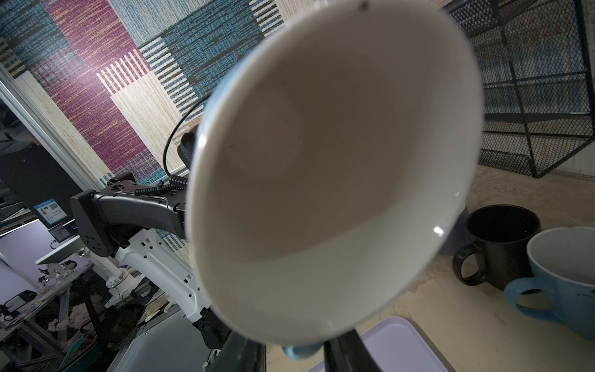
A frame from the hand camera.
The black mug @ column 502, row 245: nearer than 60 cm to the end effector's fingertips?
yes

